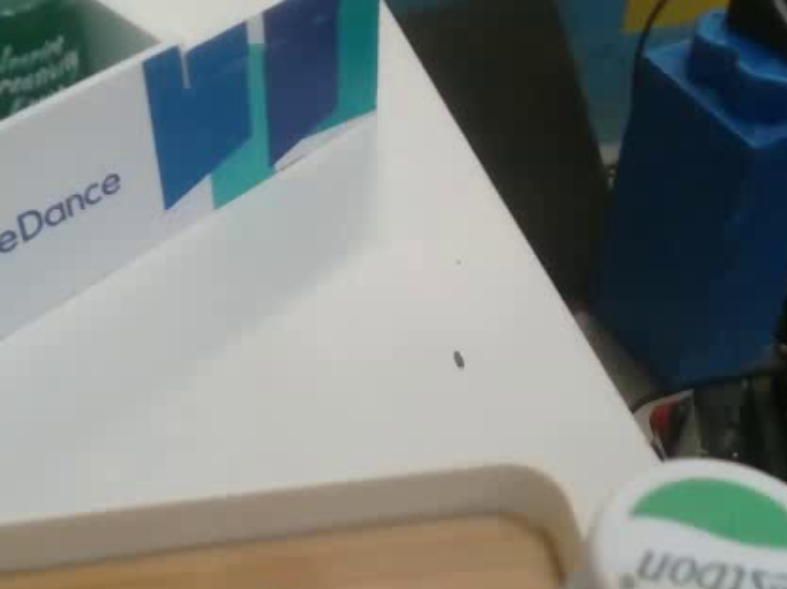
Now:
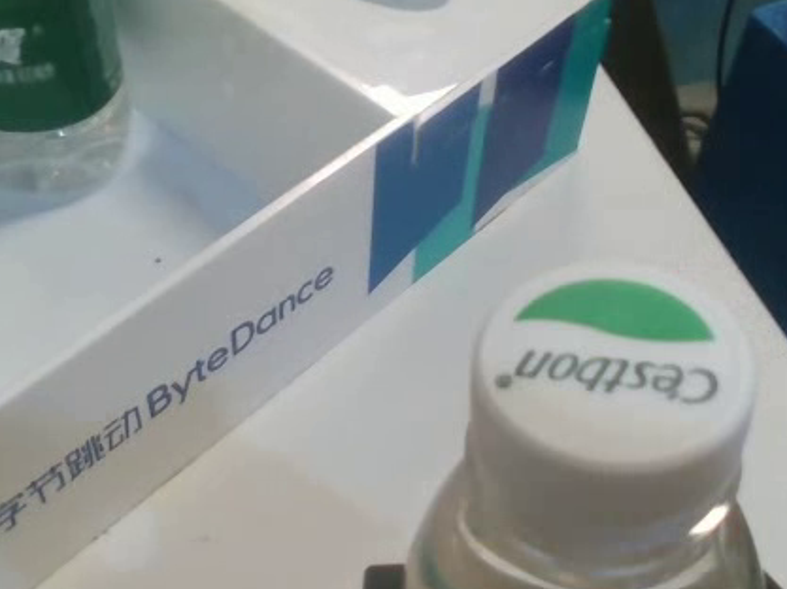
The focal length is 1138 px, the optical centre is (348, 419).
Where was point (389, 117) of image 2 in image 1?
[155, 42]
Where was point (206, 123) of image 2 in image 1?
hidden
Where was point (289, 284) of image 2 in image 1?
[73, 182]
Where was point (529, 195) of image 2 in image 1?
[329, 144]
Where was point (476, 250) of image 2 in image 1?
[275, 185]
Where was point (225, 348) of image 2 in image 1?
[13, 232]
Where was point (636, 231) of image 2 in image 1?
[418, 172]
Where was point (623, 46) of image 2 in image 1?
[544, 95]
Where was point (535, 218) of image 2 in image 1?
[331, 161]
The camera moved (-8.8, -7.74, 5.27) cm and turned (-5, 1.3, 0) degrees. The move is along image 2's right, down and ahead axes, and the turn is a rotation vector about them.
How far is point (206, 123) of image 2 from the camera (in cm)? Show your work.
Same point in image 1: hidden, so can't triangulate
Depth ≈ 41.8 cm
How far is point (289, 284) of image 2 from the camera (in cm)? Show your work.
Same point in image 1: (73, 182)
Lens distortion: small
Corrected for the turn = (73, 182) rotated by (5, -1.3, 0) degrees = (39, 74)
Shift in x = 39 - 289 = -250 px
Pixels from centre = 39 - 348 = -309 px
Depth = (focal length · move right - pixels from centre · move ahead) / shift = (1138 · (-8.8) - (-309) · 5.27) / (-250) = (-10014.4 - (-1628.43)) / (-250) = -8385.97 / (-250) = 33.5 cm
